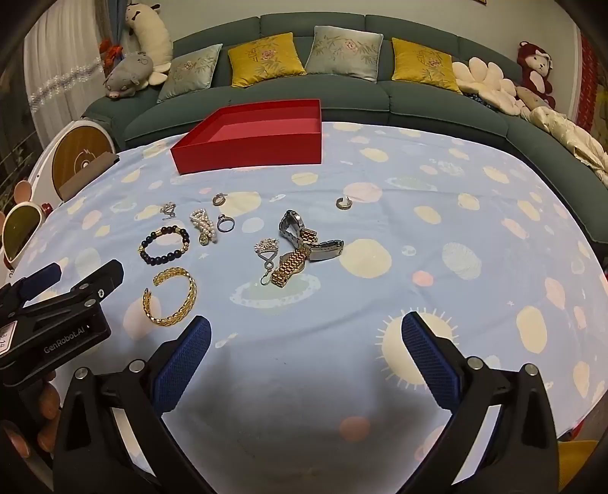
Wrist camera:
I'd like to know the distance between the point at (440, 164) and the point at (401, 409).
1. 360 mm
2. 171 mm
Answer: 1
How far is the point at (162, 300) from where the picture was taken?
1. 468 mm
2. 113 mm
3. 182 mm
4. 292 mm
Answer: 3
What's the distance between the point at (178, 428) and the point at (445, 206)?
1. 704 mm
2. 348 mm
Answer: 2
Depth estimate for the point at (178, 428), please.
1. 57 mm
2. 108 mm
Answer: 2
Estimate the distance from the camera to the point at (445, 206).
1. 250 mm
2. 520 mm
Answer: 1
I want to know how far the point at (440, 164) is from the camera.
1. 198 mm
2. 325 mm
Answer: 2
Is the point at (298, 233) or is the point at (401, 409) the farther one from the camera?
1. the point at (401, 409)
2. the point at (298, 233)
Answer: 2
